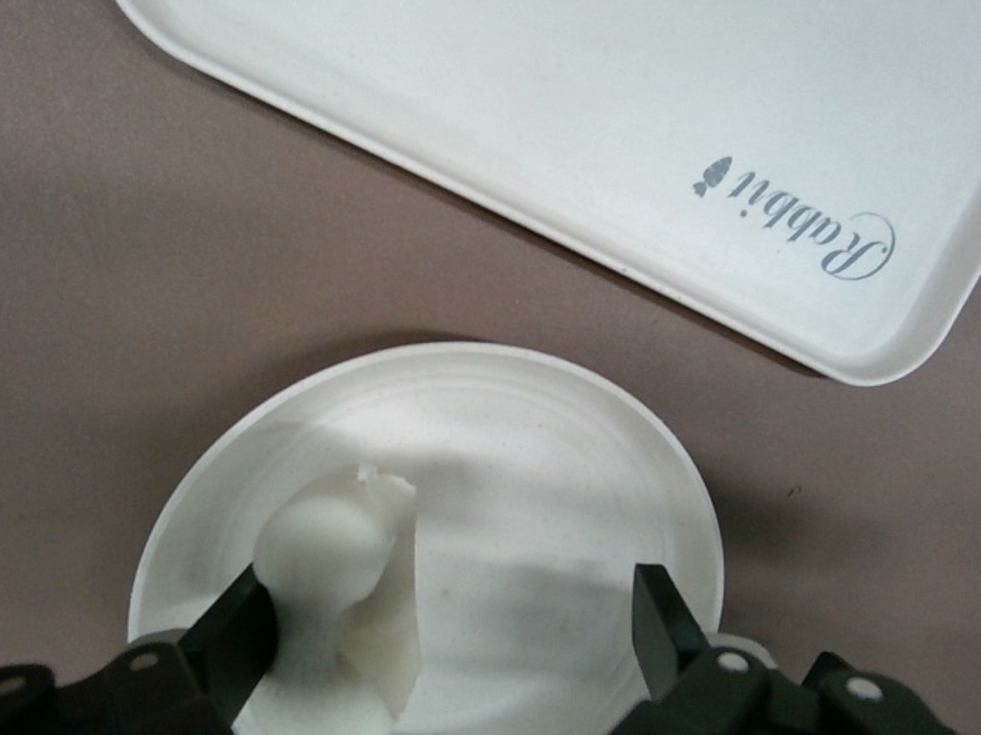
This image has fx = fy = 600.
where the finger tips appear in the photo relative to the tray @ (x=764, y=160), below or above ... Below
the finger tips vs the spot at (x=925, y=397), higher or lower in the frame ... Lower
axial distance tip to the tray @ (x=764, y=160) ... 5 cm
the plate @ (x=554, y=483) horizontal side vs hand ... Right
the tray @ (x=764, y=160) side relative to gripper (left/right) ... Right
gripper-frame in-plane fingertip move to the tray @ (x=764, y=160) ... 10 cm to the right and 13 cm up
